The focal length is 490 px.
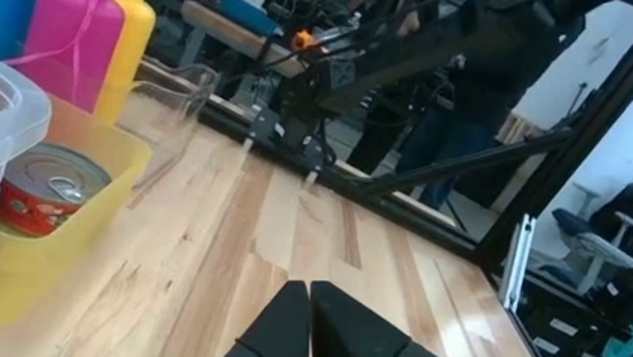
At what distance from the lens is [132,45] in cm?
48.2

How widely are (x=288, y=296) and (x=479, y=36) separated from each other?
53.5 centimetres

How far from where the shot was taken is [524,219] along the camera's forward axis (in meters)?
0.77

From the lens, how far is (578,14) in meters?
0.54

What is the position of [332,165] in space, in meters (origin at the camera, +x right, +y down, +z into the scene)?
(0.022, -0.019, 0.770)

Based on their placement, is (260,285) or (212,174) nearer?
(260,285)

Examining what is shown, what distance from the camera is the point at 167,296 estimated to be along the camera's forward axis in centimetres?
34.3

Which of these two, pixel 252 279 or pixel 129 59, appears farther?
pixel 129 59

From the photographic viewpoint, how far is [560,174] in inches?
29.19

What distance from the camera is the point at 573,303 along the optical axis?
0.81 metres

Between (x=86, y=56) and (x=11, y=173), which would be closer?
(x=11, y=173)

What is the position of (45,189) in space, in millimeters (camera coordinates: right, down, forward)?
(-190, 7, 323)

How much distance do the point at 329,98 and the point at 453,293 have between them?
0.31 metres

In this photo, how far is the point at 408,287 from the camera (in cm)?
58.5

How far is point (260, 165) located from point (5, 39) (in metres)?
0.35

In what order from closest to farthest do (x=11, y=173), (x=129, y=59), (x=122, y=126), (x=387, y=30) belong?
1. (x=11, y=173)
2. (x=129, y=59)
3. (x=122, y=126)
4. (x=387, y=30)

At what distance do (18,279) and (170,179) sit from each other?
28.5cm

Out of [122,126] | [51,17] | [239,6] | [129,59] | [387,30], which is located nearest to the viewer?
[51,17]

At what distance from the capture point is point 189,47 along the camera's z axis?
2.04 metres

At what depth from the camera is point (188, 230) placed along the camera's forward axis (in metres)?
0.44

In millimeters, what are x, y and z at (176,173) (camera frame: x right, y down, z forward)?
(-158, -6, 536)

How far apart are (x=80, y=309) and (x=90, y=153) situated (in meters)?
0.15

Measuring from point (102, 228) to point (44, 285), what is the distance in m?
0.09
